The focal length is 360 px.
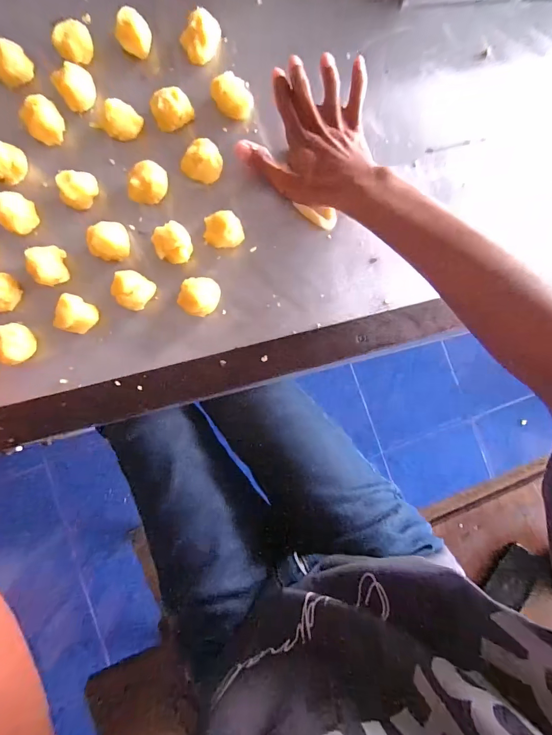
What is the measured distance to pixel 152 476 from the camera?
0.436 metres

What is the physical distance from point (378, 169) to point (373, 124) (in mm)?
96

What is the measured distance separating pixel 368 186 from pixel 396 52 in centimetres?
18.9

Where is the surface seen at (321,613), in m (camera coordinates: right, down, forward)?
(0.039, 0.208, 0.305)

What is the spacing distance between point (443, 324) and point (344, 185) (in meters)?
0.160

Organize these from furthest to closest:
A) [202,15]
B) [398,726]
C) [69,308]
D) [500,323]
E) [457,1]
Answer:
[457,1]
[202,15]
[69,308]
[500,323]
[398,726]

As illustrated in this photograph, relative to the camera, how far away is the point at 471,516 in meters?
0.616

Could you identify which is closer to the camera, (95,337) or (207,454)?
(95,337)

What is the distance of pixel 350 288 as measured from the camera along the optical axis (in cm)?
35.7

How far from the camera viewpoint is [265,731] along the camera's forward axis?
21.6cm

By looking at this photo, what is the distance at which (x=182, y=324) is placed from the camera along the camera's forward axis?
33.6 centimetres

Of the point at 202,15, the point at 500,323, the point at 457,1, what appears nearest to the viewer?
the point at 500,323

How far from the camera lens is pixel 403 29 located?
0.384 metres

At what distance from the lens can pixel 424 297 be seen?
13.72 inches

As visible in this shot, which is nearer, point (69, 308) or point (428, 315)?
point (69, 308)

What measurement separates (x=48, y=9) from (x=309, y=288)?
36.3 cm

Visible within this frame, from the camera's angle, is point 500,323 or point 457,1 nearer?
point 500,323

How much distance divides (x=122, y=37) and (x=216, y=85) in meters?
0.100

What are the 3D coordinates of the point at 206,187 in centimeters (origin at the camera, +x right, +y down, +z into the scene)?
(-6.8, -17.7, 35.5)

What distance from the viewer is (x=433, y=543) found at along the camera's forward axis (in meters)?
0.455

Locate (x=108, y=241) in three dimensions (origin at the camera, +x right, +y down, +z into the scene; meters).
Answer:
(-0.145, -0.110, 0.314)

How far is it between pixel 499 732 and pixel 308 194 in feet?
1.236

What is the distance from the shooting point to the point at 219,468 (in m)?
0.451
